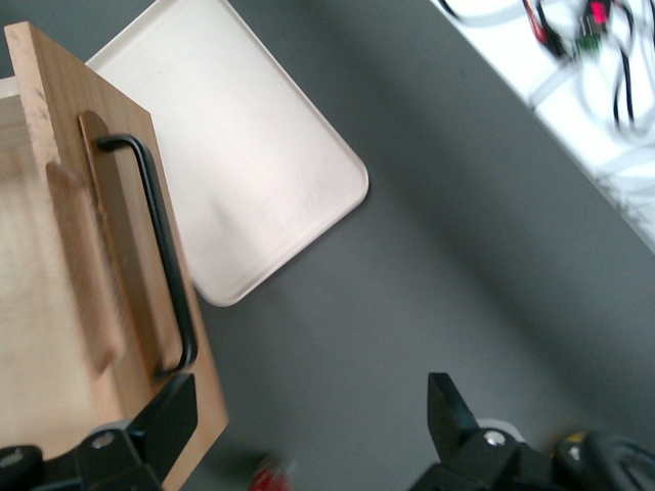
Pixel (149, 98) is 0 inches above the table.
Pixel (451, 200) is 0 inches above the table.
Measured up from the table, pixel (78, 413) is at 10 inches.
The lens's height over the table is 20 inches.
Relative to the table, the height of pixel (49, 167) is 14 inches.
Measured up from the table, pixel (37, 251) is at 9 inches.
